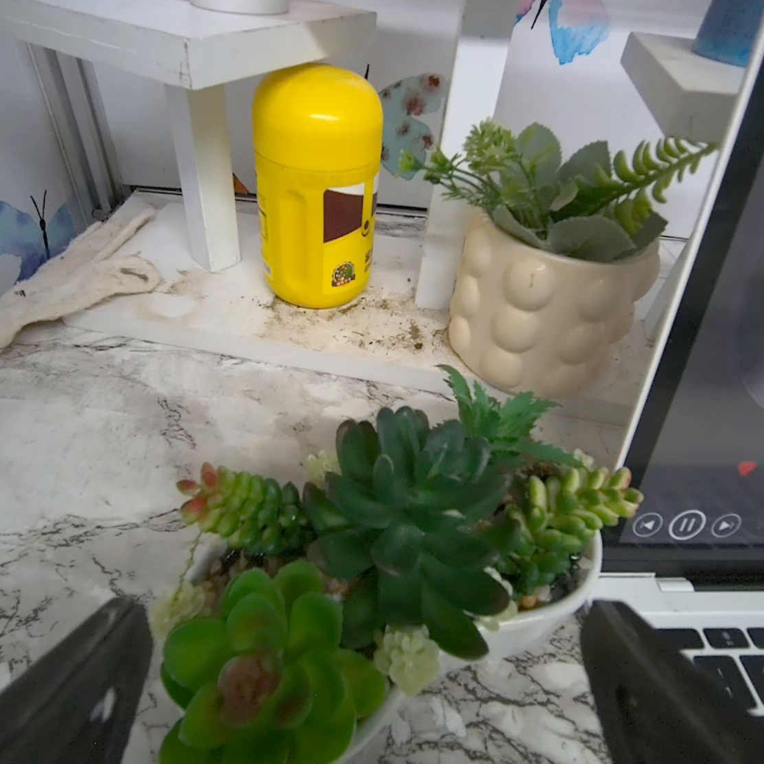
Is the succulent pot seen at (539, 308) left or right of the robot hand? right
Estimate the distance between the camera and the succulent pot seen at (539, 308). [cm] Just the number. 22.6
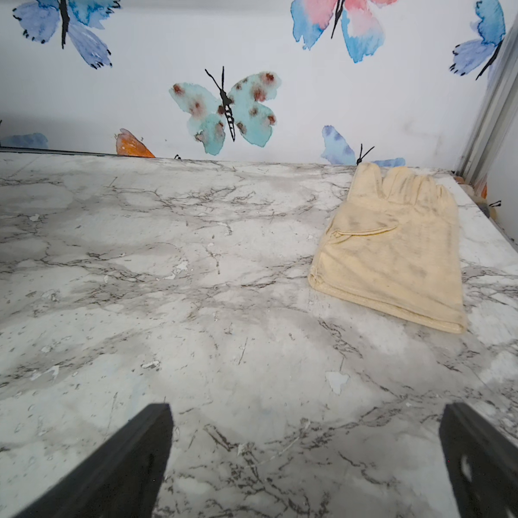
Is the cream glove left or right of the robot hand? right
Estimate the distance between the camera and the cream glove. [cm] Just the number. 27.2
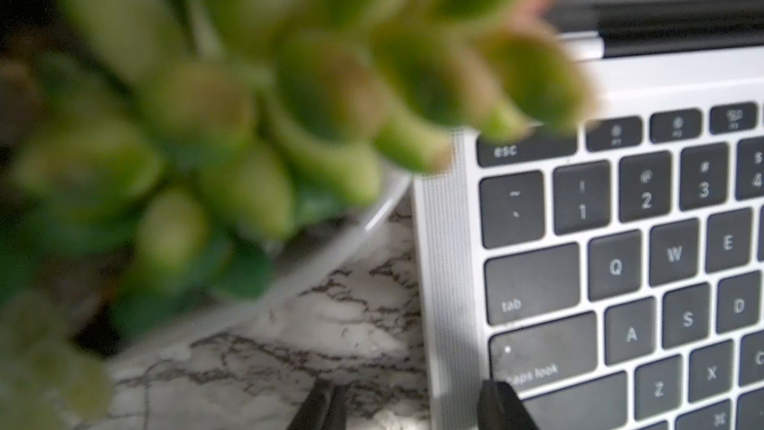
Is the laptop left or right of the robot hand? right
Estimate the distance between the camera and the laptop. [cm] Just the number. 11.4
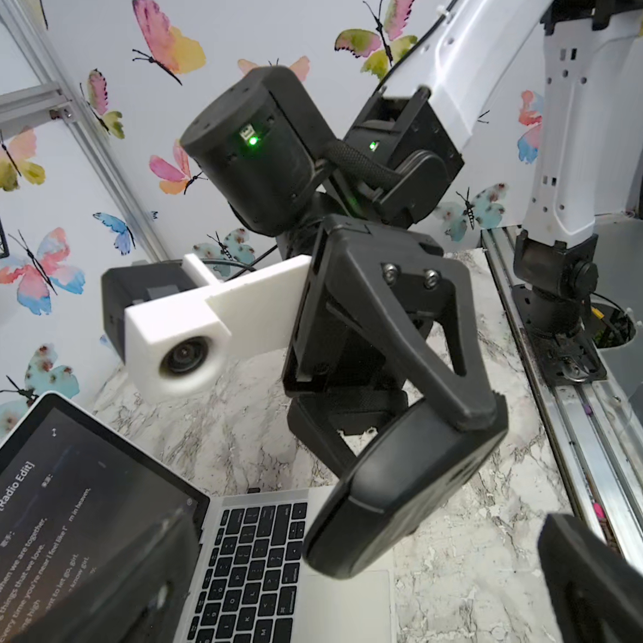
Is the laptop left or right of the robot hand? left
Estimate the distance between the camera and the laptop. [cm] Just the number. 30.8
